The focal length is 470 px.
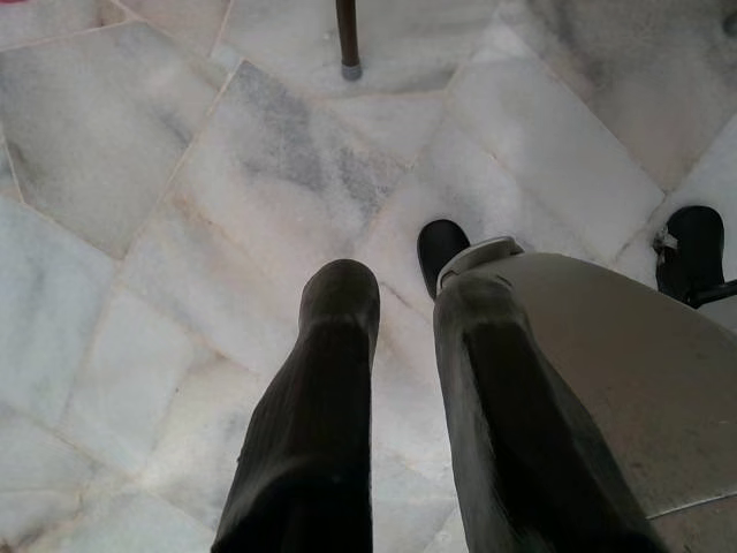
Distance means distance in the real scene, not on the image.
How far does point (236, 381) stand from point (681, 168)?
0.644 metres

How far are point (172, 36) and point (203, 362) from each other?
43.7cm

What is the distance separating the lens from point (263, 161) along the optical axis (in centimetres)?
61.5

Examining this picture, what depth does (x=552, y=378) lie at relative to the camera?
0.067 meters

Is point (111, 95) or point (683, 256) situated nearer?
point (683, 256)

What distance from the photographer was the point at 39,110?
635mm

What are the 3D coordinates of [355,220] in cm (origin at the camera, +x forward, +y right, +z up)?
(61.4, -1.9, 6.5)

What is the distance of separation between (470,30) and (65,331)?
0.690 metres

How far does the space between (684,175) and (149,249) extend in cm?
70.4

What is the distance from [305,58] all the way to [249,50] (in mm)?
74

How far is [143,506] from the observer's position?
2.286 feet

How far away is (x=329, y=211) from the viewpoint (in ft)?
2.019

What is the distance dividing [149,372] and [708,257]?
747 millimetres

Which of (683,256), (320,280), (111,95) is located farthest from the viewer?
(111,95)

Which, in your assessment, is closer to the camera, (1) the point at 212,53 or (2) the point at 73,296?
(1) the point at 212,53

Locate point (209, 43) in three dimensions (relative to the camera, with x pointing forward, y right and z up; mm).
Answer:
(602, -206, 292)

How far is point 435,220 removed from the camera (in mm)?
604

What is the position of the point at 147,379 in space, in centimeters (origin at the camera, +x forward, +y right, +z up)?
(66.9, -31.8, -15.8)

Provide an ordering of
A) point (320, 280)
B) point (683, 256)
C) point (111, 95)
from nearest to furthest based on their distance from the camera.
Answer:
point (320, 280), point (683, 256), point (111, 95)

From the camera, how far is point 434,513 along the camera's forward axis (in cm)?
65.3

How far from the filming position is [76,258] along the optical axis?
0.656 m

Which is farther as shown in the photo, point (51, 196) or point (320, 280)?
point (51, 196)

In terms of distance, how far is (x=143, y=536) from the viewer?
703 mm
